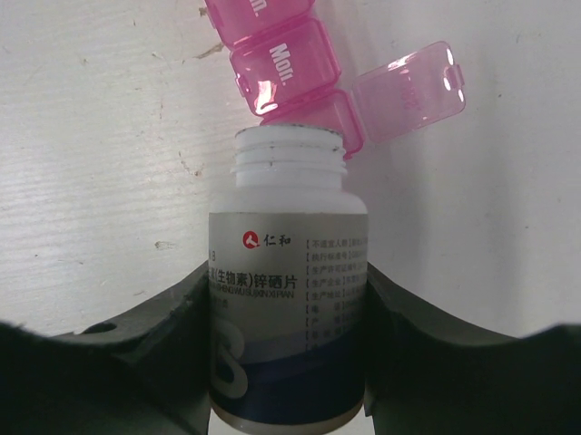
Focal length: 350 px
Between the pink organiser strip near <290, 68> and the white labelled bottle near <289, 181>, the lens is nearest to the white labelled bottle.
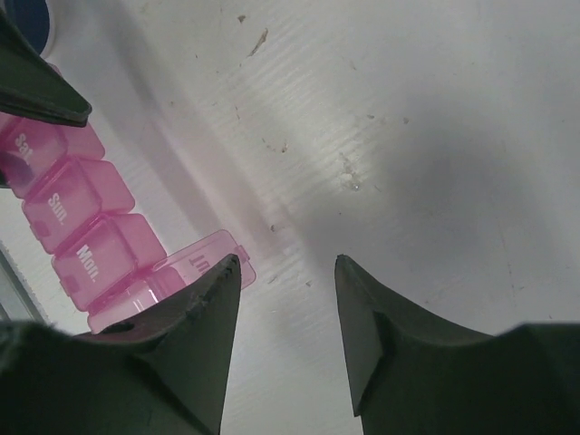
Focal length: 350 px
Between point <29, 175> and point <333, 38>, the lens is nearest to point <29, 175>.
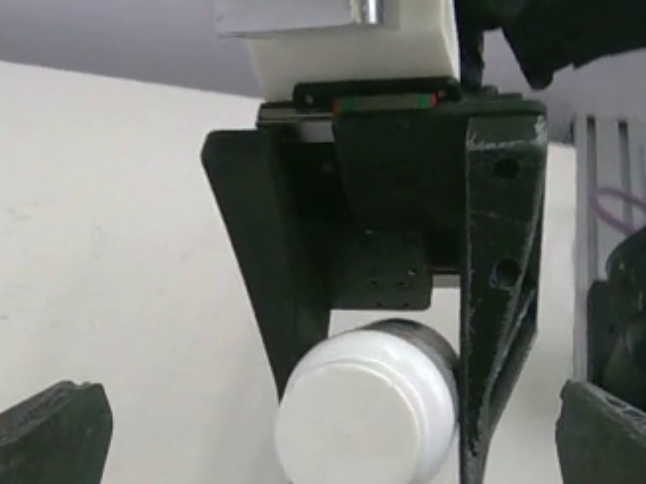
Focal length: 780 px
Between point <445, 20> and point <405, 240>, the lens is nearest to point <445, 20>.
